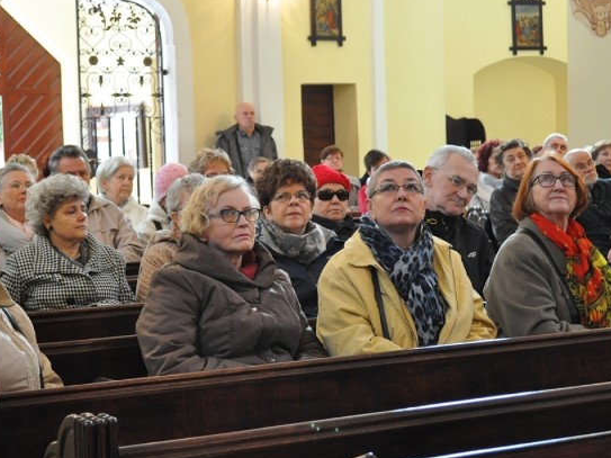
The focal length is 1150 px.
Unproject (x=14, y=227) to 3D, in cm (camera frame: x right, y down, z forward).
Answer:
(-147, -1, 581)

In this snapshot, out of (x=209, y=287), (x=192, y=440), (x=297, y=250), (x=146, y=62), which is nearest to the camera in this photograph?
(x=192, y=440)

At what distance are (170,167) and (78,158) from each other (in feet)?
2.00

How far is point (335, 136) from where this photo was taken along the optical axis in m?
14.3

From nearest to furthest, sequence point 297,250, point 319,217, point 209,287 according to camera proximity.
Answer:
point 209,287
point 297,250
point 319,217

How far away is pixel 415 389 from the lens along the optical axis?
3.27 meters

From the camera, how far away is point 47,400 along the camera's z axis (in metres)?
2.87

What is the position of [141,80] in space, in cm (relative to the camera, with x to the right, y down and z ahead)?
(-186, -169, 1305)

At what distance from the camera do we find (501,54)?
1804cm

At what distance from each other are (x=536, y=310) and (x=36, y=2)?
12851 millimetres

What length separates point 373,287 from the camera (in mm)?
3877

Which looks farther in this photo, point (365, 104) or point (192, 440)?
point (365, 104)

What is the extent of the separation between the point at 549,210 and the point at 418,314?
2.38ft

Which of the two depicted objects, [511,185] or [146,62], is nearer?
[511,185]

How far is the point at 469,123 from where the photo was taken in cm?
1670

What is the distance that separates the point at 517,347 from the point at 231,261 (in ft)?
3.31

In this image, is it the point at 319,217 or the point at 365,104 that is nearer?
the point at 319,217

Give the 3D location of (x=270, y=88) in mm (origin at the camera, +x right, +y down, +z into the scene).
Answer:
(-397, -1602, 13109)

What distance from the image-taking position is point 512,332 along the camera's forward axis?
4.09m

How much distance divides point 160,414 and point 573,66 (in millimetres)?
8416

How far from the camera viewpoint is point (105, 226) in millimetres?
6290

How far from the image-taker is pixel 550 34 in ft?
59.6

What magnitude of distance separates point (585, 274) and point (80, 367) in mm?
1833
